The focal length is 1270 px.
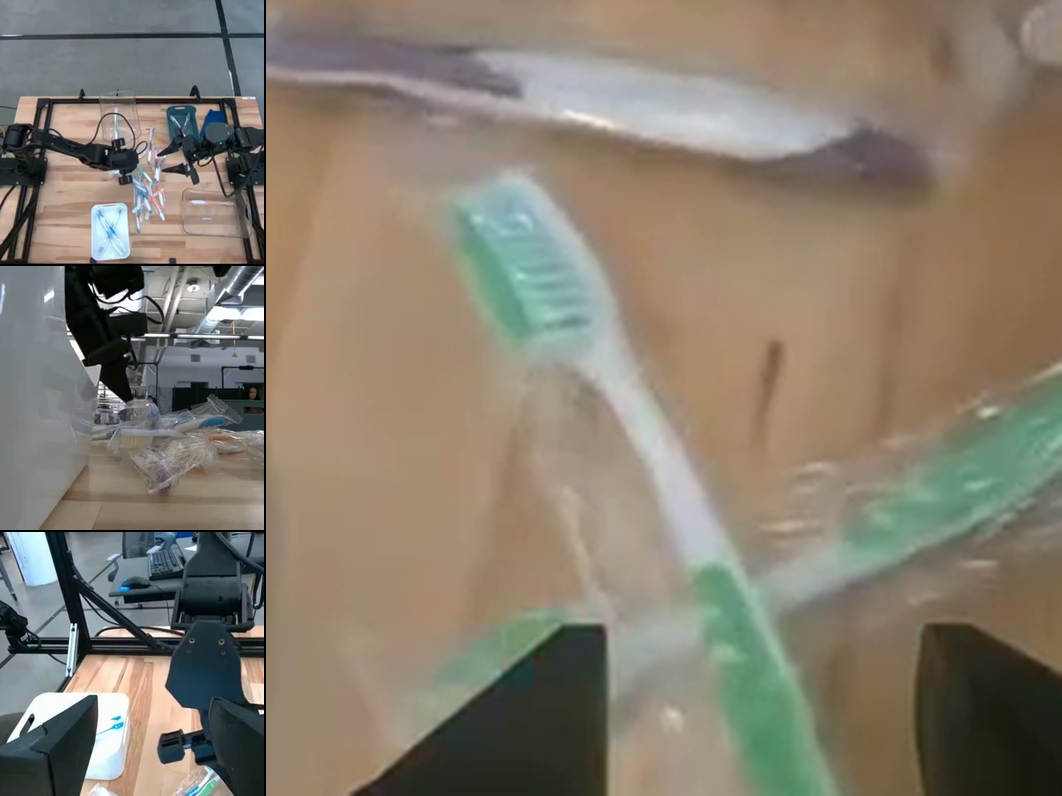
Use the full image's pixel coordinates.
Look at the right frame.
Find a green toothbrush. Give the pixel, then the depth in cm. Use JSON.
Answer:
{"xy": [762, 707], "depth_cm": 17.2}

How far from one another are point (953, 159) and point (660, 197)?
44mm

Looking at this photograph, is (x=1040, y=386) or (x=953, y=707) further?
(x=1040, y=386)

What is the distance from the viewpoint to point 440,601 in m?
0.19

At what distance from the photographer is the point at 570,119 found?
0.20 metres

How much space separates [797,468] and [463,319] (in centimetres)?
5.9

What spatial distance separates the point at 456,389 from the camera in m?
0.20

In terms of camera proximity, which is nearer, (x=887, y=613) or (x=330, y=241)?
(x=887, y=613)

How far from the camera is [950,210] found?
184 millimetres

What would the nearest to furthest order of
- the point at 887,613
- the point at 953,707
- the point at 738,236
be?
1. the point at 953,707
2. the point at 887,613
3. the point at 738,236

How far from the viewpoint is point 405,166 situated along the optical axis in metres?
0.21

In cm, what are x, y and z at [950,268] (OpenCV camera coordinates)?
(4.1, -1.8, 18.2)

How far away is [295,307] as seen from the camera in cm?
21.0

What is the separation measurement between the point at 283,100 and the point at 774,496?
112 millimetres

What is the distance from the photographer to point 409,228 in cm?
20.8

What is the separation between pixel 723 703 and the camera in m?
0.17

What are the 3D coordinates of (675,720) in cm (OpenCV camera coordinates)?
(0.2, 4.5, 17.6)

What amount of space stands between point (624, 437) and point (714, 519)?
0.02m
